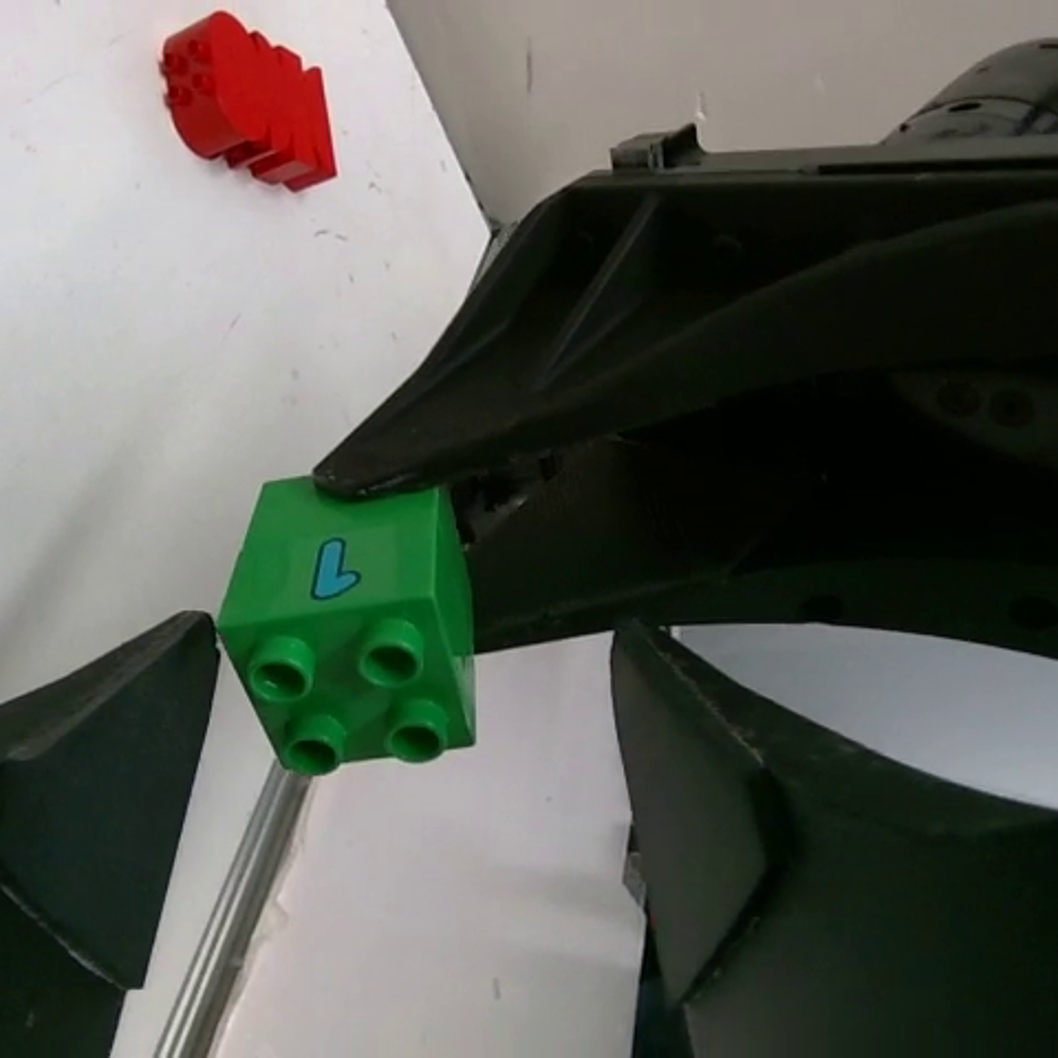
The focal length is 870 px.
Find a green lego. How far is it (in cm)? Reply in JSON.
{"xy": [347, 611], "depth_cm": 11.8}
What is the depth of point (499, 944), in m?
0.636
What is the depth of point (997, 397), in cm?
13.8
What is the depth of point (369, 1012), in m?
0.489
